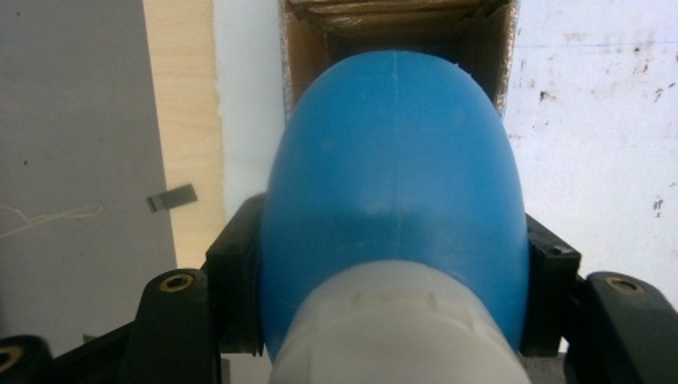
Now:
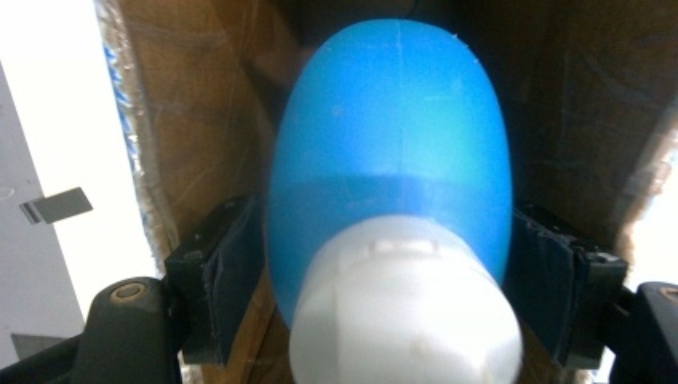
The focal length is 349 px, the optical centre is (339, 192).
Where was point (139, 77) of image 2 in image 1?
[293, 98]
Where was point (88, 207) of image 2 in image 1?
[195, 198]
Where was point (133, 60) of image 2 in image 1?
[292, 91]
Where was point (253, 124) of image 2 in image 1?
hidden
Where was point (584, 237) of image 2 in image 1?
on the gripper
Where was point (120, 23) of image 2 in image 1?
[290, 78]
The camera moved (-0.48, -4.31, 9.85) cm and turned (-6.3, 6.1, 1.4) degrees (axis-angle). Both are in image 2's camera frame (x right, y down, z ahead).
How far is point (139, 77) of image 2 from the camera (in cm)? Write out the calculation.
In image 1: (293, 98)
Lens distortion: small
Without the rotation = (293, 98) rotated by (6.3, -6.1, -1.4) degrees = (249, 55)
Shift in x = 249 - 139 = 110 px
Pixels from centre = 249 - 339 = -90 px
Depth = (focal length * move right - pixels from centre * move ahead) / shift = (349 * (-0.48) - (-90) * 9.85) / 110 = (-167.52 - (-886.5)) / 110 = 718.98 / 110 = 6.5 cm
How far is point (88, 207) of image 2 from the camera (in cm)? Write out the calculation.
In image 1: (195, 198)
Lens distortion: small
Without the rotation = (195, 198) rotated by (6.3, -6.1, -1.4) degrees = (148, 163)
Shift in x = 148 - 88 = 60 px
Pixels from centre = 148 - 339 = -191 px
Depth = (focal length * move right - pixels from centre * move ahead) / shift = (349 * (-0.48) - (-191) * 9.85) / 60 = (-167.52 - (-1881.35)) / 60 = 1713.83 / 60 = 28.6 cm
